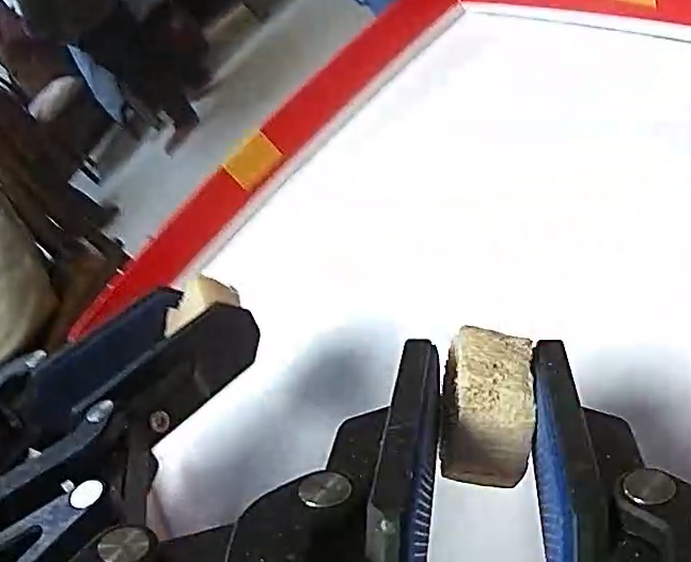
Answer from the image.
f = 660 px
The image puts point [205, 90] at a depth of 337.2 cm.
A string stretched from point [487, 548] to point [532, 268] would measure 8.3 cm.
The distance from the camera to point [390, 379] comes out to 19.6 cm.
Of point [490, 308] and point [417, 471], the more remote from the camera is point [490, 308].
